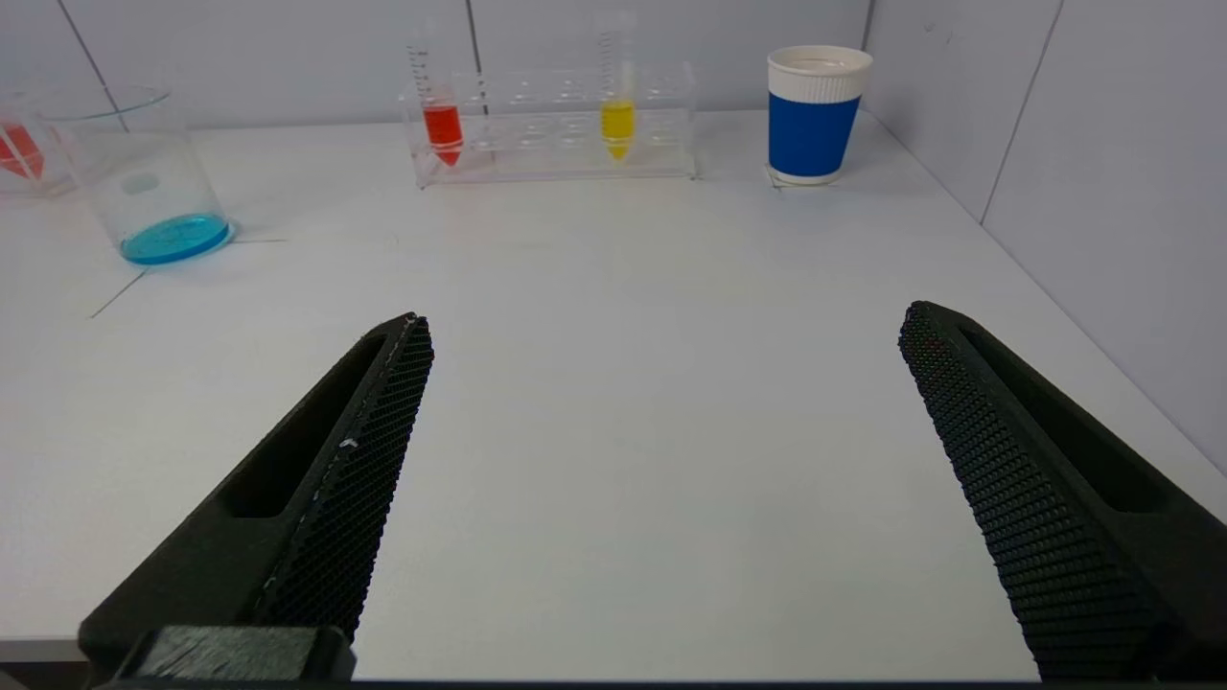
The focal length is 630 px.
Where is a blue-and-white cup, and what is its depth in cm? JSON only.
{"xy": [816, 73], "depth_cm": 44.6}
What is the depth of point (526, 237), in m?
0.455
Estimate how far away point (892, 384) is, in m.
0.318
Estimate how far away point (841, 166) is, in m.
0.534
